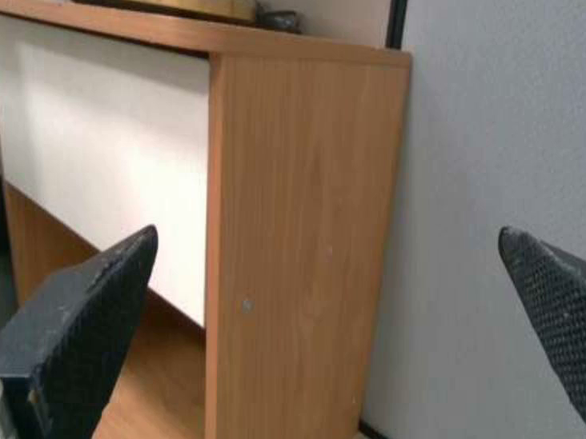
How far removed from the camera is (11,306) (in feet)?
1.873

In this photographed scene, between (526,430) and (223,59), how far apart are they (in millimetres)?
464

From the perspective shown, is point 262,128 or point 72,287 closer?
point 72,287

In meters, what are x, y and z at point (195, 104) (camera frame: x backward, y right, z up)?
(-0.258, -0.064, 0.057)

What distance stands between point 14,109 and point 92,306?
460 mm

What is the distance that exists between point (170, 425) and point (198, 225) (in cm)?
32.0

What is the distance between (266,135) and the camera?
28.2 cm

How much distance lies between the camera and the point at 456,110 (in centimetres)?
44.5

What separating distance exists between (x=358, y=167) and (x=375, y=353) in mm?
247

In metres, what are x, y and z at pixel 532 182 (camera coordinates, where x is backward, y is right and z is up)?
(-0.411, 0.253, 0.029)

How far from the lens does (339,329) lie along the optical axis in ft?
1.499

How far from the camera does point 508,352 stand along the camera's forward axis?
0.451m

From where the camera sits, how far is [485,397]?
47.6cm

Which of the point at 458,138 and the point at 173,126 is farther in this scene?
the point at 458,138

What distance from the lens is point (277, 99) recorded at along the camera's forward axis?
0.284m

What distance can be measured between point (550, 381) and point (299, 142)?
357mm

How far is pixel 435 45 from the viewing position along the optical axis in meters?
0.449

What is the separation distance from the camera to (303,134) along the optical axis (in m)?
0.317

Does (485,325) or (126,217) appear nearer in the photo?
(126,217)

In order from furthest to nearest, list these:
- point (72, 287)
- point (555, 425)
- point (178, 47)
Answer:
point (555, 425), point (178, 47), point (72, 287)

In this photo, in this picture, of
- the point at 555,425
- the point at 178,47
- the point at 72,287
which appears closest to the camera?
the point at 72,287

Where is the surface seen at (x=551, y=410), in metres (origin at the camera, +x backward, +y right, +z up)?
(-0.434, 0.293, -0.163)

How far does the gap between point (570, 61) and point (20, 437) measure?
46.5 cm
